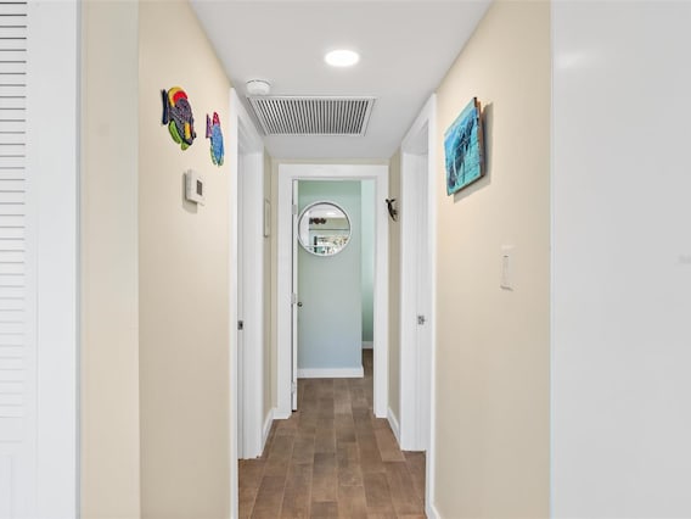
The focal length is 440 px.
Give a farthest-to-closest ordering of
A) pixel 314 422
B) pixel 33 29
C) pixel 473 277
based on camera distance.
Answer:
pixel 314 422 → pixel 473 277 → pixel 33 29

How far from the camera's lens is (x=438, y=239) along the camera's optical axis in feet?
7.31

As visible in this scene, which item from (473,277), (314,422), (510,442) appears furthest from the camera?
(314,422)

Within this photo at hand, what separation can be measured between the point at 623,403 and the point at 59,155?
1359 mm

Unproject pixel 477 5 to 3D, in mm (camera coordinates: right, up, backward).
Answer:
(446, 860, -1510)

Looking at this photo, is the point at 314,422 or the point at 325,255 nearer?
the point at 314,422

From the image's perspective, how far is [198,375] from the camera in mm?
1624

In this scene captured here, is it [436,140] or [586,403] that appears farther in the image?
[436,140]

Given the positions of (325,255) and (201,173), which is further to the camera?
(325,255)

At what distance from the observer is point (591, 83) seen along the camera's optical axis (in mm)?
879

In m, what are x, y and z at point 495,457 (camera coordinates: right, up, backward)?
(0.50, -0.67, -1.50)

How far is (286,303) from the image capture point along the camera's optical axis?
3.68 m

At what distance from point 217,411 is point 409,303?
1708 mm

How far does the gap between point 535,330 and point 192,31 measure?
1.46 metres

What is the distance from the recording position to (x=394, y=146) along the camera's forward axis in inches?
132

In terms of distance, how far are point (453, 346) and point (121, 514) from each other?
139 centimetres

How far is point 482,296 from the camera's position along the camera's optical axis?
5.34 ft

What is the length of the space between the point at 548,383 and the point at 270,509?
186cm

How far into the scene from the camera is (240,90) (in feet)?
7.28

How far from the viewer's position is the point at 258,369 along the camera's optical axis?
300 centimetres

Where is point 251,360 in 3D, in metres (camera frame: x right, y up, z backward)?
(-0.64, -0.68, -2.99)

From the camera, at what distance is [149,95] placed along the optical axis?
116cm

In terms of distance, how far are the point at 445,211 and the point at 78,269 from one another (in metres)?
1.54
